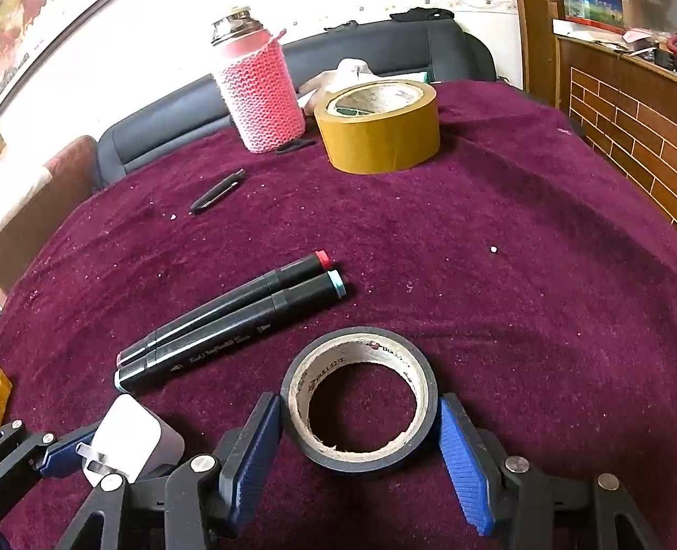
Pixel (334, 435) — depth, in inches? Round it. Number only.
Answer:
5
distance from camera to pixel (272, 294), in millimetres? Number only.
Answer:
168
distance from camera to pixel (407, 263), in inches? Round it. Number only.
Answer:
7
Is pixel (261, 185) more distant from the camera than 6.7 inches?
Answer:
Yes.
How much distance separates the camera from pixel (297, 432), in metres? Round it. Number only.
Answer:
0.11
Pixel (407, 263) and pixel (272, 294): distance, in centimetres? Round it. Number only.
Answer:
7
